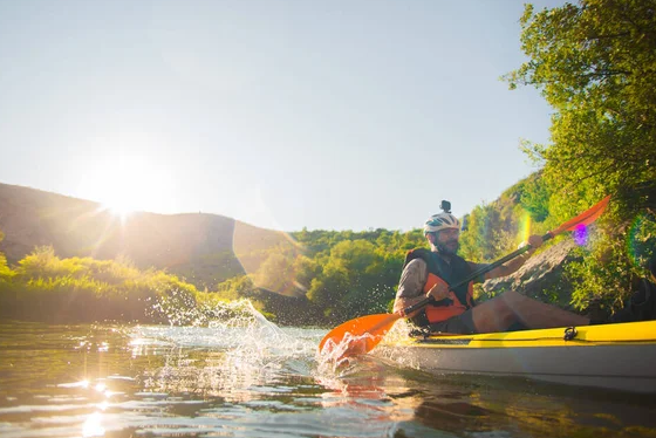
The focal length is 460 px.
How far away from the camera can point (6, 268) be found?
12.8m

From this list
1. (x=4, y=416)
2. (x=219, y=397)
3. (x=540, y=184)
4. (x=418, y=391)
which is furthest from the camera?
(x=540, y=184)

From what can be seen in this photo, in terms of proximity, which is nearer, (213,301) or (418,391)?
(418,391)

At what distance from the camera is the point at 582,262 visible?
11806 mm

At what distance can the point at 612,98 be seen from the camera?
9.89 metres

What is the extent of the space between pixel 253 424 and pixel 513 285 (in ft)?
42.4

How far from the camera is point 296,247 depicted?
6869 centimetres

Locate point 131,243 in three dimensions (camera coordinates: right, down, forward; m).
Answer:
(-31.66, 3.88, 73.73)

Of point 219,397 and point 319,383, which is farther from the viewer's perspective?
point 319,383

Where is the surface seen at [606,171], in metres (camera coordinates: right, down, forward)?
(5.99, -1.02, 9.89)

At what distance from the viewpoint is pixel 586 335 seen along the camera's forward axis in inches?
156

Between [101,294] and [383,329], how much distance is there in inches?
423

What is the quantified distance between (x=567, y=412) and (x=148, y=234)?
83.1 m

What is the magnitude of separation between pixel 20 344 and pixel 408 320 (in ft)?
15.8

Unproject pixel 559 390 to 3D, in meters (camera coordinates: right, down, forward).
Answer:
(1.94, 1.44, 3.87)

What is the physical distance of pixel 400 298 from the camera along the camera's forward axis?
19.1 feet

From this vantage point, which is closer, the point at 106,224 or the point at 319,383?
the point at 319,383

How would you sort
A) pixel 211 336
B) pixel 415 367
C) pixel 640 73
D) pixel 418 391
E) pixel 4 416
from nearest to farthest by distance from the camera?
pixel 4 416
pixel 418 391
pixel 415 367
pixel 640 73
pixel 211 336

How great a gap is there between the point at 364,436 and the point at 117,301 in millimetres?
13742

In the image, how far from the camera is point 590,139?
9927 mm

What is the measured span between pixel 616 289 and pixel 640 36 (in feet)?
17.7

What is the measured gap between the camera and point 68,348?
5718mm

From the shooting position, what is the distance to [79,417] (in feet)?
7.92
